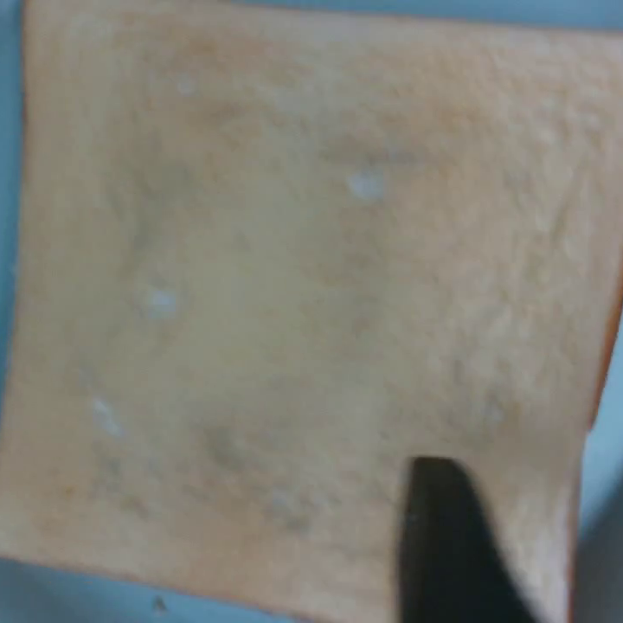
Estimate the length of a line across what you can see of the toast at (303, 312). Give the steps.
True span: about 11.1 cm
Endpoints: (17, 287), (613, 341)
Span in the image = sqrt((613 - 17)^2 + (341 - 287)^2) = 598 px
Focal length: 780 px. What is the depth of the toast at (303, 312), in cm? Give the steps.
Distance = focal length * true span / span in the image = 780 * 11.1 / 598 = 14.5 cm
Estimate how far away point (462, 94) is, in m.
0.134
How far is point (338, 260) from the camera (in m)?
0.141
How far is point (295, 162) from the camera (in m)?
0.141
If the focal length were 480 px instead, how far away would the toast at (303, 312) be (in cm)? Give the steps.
Distance = focal length * true span / span in the image = 480 * 11.1 / 598 = 8.9 cm
